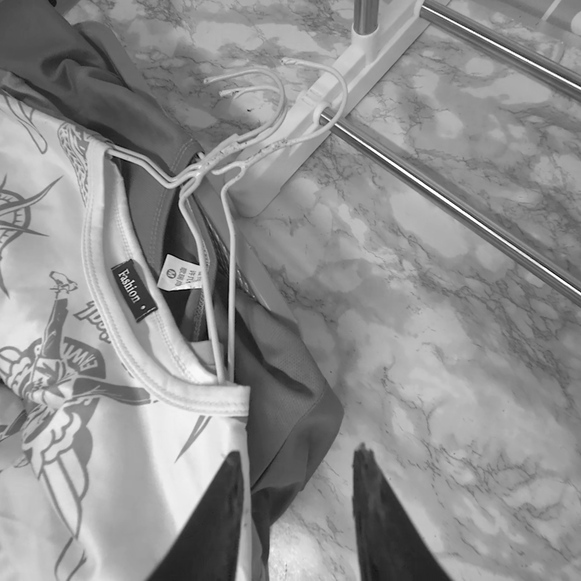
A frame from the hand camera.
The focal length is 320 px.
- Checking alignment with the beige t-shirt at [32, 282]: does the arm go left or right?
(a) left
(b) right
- (a)
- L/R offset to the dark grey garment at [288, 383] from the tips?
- left by 0.001 metres
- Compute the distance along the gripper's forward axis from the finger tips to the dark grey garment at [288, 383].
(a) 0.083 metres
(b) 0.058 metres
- (a)
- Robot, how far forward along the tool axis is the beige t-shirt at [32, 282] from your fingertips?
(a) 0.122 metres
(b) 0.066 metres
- (a)
